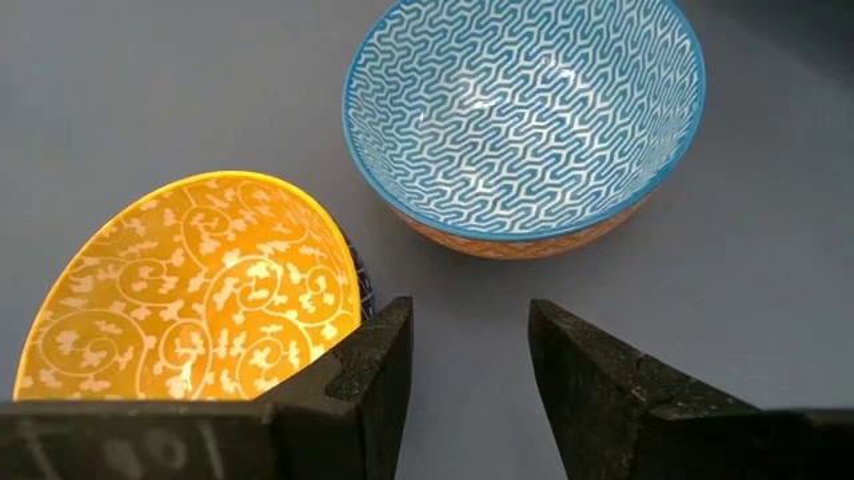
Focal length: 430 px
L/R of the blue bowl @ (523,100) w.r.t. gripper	right
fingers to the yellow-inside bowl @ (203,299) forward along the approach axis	6 cm
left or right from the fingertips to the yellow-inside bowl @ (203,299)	left
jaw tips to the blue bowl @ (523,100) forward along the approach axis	10 cm
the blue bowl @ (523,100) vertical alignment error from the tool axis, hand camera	5 cm up
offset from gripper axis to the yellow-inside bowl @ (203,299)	11 cm left; 3 cm down
